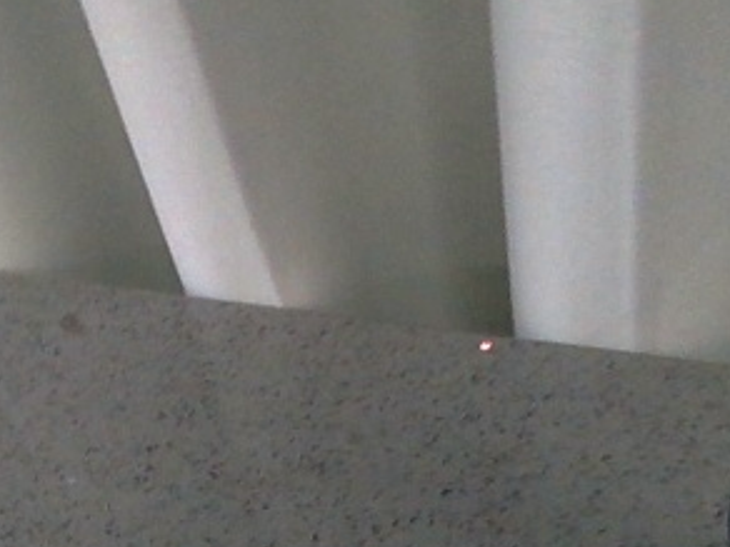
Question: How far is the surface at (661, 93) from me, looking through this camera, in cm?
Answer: Around 28.4 cm.

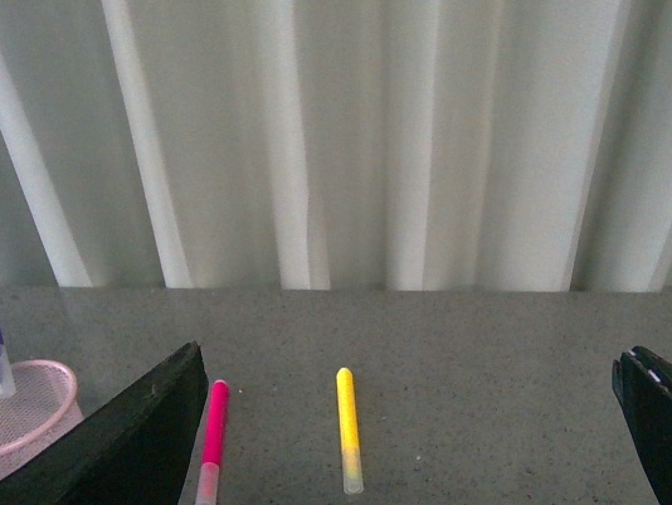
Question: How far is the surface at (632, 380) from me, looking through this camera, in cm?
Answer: Around 9.2 cm.

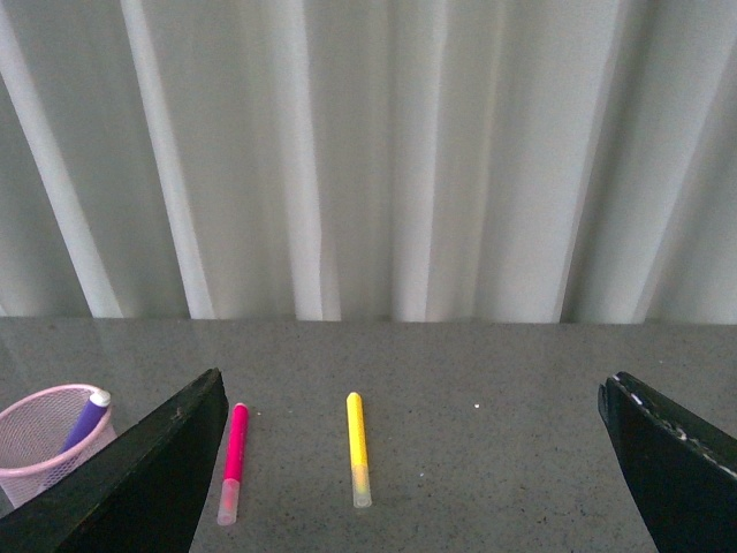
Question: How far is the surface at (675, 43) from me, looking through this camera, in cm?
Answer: Around 48.6 cm.

